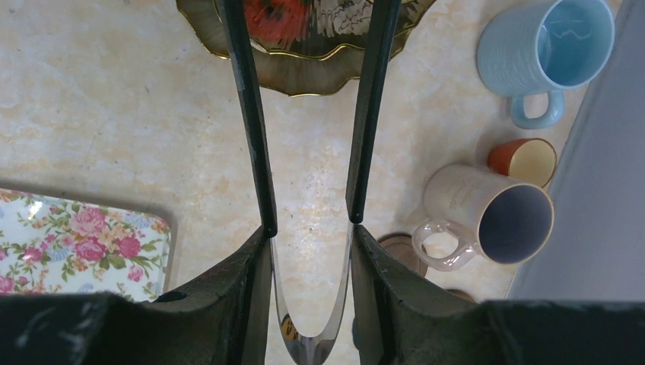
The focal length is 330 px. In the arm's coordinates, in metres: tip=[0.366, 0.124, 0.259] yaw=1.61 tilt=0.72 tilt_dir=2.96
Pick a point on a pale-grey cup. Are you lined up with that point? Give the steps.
Pale-grey cup: pixel (495, 217)
Going straight down, the gripper lands at: (279, 168)
Gap right in the image ≈ 0.242 m
Gap up in the image ≈ -0.055 m
Image right, in the arm's axes = (cos(yaw), sin(yaw)) = (cos(1.61), sin(1.61)) = (-0.039, 0.999)
Image up, in the arm's axes = (-sin(yaw), cos(yaw)) = (-0.999, -0.039)
Move = gap right × image right + gap up × image up = 0.242 × (-0.039, 0.999) + (-0.055) × (-0.999, -0.039) = (0.046, 0.244) m
Target = tip + move = (0.366, 0.124) + (0.046, 0.244) = (0.412, 0.368) m
Length of the move = √(0.046² + 0.244²) = 0.248 m
Lined up (within 0.02 m)? 0.248 ≥ 0.02, so no
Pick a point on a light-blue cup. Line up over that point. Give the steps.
Light-blue cup: pixel (559, 42)
Going straight down, the gripper lands at: (279, 168)
Gap right in the image ≈ 0.314 m
Gap up in the image ≈ 0.143 m
Image right, in the arm's axes = (cos(yaw), sin(yaw)) = (cos(1.61), sin(1.61)) = (-0.039, 0.999)
Image up, in the arm's axes = (-sin(yaw), cos(yaw)) = (-0.999, -0.039)
Move = gap right × image right + gap up × image up = 0.314 × (-0.039, 0.999) + 0.143 × (-0.999, -0.039) = (-0.155, 0.308) m
Target = tip + move = (0.366, 0.124) + (-0.155, 0.308) = (0.211, 0.432) m
Length of the move = √((-0.155)² + 0.308²) = 0.345 m
Already lined up (within 0.02 m)? 0.345 ≥ 0.02, so no
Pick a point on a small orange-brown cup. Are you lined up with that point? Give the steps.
Small orange-brown cup: pixel (529, 160)
Going straight down, the gripper lands at: (279, 168)
Gap right in the image ≈ 0.284 m
Gap up in the image ≈ 0.011 m
Image right, in the arm's axes = (cos(yaw), sin(yaw)) = (cos(1.61), sin(1.61)) = (-0.039, 0.999)
Image up, in the arm's axes = (-sin(yaw), cos(yaw)) = (-0.999, -0.039)
Move = gap right × image right + gap up × image up = 0.284 × (-0.039, 0.999) + 0.011 × (-0.999, -0.039) = (-0.022, 0.283) m
Target = tip + move = (0.366, 0.124) + (-0.022, 0.283) = (0.344, 0.407) m
Length of the move = √((-0.022)² + 0.283²) = 0.284 m
Lined up (within 0.02 m)? 0.284 ≥ 0.02, so no
